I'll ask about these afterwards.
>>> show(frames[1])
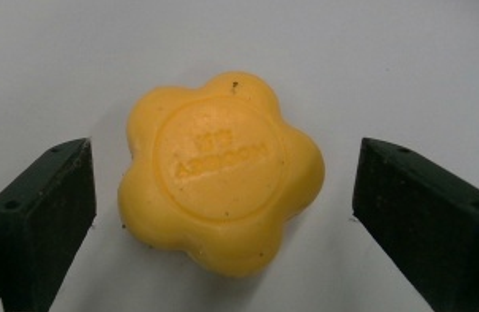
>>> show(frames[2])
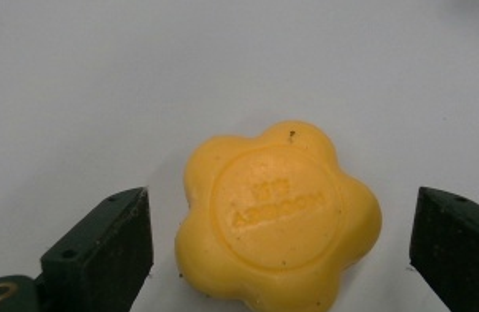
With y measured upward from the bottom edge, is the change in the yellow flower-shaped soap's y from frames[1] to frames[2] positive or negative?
Negative
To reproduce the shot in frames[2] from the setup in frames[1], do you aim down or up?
Up
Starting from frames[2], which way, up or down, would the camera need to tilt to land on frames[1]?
Down
